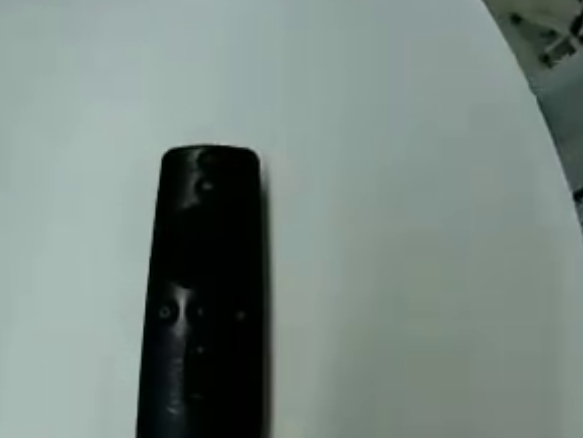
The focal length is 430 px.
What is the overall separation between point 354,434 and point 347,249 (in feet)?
0.224

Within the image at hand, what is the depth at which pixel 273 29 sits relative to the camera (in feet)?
0.748

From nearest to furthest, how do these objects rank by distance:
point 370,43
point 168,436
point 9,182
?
point 168,436 → point 9,182 → point 370,43

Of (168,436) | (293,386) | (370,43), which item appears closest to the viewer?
(168,436)

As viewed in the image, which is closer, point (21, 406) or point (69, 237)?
point (21, 406)

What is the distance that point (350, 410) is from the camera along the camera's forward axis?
0.133m

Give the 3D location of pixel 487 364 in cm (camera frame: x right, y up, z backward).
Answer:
(8.0, -5.2, -14.9)

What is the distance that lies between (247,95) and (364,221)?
0.080 m

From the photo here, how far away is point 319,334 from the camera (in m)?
0.144

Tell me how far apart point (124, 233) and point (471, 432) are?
0.497 ft

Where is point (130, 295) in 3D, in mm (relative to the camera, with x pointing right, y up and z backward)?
(-56, -26, -140)

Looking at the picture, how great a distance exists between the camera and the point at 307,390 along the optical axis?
0.440 feet

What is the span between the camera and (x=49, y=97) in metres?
0.183

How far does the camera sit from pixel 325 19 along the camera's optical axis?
241 millimetres

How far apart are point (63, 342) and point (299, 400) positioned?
0.084 m

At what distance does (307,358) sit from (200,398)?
45mm

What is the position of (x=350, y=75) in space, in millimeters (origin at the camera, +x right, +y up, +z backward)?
(33, 75, -215)

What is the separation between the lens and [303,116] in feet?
0.638

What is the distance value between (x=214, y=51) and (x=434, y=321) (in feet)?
0.545

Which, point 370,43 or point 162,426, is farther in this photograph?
point 370,43

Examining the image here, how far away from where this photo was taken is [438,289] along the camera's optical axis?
16.1cm

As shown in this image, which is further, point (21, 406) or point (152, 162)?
point (152, 162)

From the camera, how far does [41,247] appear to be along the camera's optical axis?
144mm
